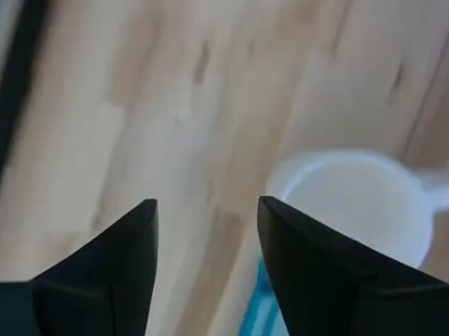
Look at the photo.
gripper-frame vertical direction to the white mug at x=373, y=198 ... down
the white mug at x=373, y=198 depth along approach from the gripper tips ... 9 cm
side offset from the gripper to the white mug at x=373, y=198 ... 11 cm to the right
